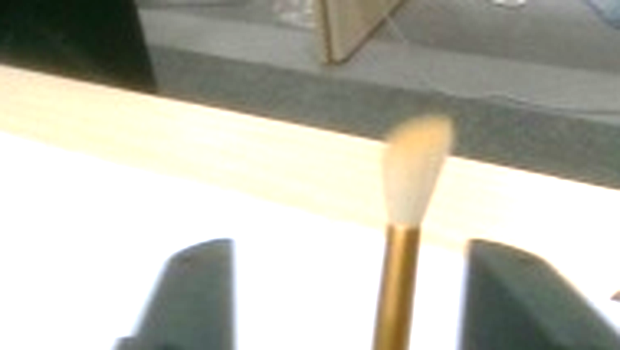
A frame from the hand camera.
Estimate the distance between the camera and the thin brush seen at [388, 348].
about 3.9 inches
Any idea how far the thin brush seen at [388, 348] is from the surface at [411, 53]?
about 70.4 inches
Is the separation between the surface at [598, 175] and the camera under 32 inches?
no
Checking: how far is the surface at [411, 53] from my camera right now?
about 72.4 inches
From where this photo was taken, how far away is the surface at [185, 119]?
about 18.8 inches
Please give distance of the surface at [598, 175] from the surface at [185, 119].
about 45.3 inches
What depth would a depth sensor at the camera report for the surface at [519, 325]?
about 3.3 inches
